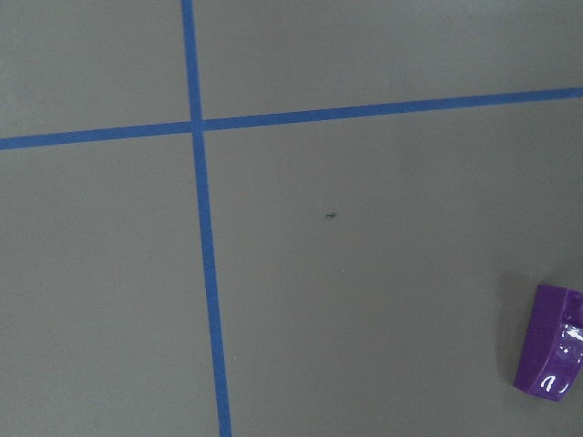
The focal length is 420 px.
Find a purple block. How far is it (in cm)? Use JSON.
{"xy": [551, 355], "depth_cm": 34.2}
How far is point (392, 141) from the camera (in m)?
0.379
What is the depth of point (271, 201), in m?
0.369
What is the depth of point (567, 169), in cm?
38.8
